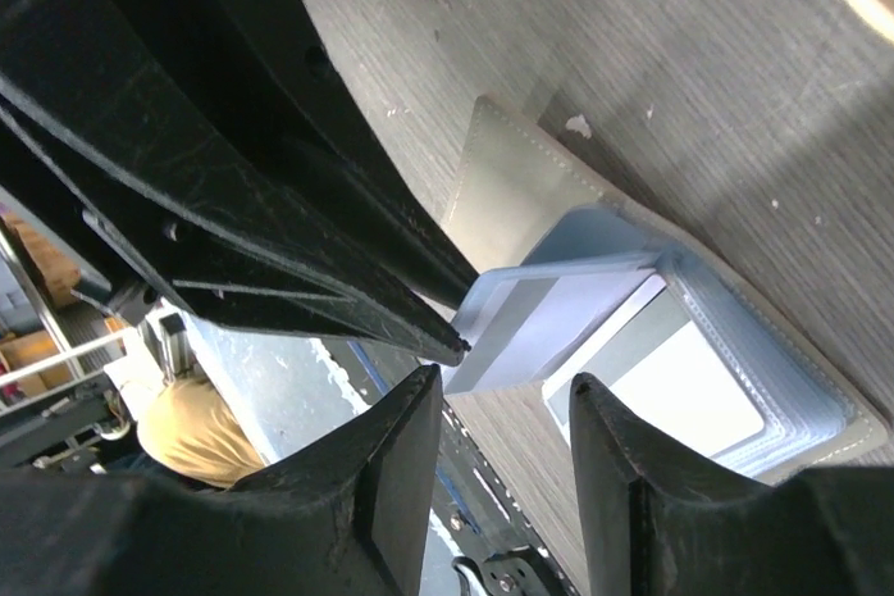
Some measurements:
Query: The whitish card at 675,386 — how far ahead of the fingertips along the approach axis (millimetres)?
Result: 11
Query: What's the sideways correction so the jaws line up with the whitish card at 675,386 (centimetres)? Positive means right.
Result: 5
